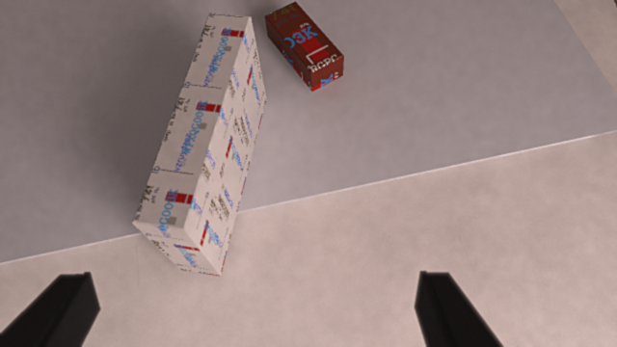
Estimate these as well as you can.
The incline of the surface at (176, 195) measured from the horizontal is 0°.
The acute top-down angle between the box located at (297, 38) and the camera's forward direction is 29°.
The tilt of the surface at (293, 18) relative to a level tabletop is 0°.
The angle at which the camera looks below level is 63°.
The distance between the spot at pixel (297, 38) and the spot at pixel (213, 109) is 131 mm.
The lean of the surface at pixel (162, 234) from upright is 0°.
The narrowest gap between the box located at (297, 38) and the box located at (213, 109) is 33 mm.
